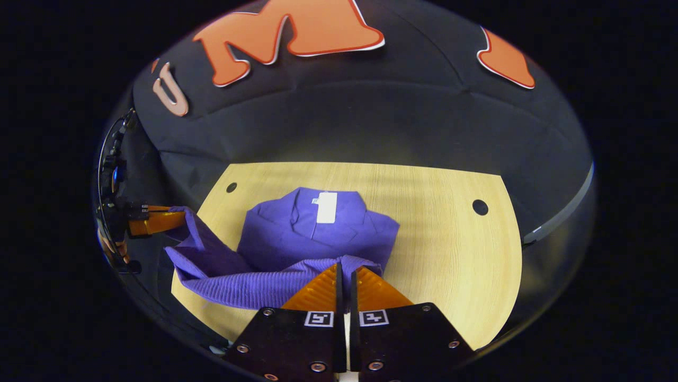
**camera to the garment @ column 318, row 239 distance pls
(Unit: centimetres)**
About 38.2cm.

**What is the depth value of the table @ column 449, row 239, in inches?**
About 13.0in.

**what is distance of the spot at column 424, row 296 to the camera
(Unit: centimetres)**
About 25.5cm.

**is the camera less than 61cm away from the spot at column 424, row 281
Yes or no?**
Yes.

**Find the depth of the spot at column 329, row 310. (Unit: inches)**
About 3.0in.

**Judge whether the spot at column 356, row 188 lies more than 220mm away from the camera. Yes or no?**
Yes.

